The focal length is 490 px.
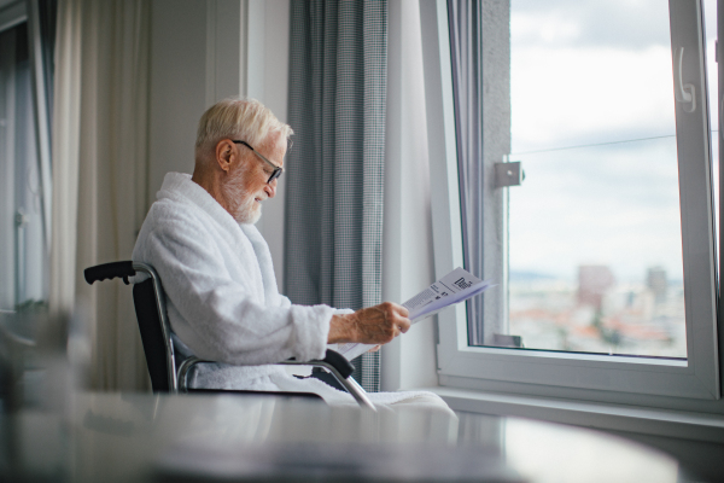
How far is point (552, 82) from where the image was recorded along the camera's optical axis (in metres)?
1.75

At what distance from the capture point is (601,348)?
5.39 feet

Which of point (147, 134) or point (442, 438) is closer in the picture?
point (442, 438)

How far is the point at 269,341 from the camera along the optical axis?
96cm

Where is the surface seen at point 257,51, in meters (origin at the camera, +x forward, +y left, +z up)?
(1.99, 0.42, 0.77)

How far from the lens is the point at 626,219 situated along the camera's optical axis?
63.0 inches

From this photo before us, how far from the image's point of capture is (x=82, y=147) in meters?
2.09

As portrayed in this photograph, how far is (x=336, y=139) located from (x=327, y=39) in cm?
42

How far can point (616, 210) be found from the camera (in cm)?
162

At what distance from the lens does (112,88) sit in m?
2.17

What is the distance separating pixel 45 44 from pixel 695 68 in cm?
240

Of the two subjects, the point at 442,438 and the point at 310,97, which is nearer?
the point at 442,438

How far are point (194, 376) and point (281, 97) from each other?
1.29 meters

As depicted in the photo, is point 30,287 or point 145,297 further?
point 30,287

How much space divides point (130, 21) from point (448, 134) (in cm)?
149

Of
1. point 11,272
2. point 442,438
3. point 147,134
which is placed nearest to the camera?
point 442,438

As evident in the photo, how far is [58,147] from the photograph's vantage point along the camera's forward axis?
6.64 feet

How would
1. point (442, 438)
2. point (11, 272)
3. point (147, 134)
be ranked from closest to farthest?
point (442, 438) → point (11, 272) → point (147, 134)

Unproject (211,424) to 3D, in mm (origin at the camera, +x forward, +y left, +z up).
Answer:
(206, 63, -76)

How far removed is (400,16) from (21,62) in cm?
153

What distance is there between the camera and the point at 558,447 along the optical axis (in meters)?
0.20

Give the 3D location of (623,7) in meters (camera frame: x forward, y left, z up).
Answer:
(1.58, -0.84, 0.75)

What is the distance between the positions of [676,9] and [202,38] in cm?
172
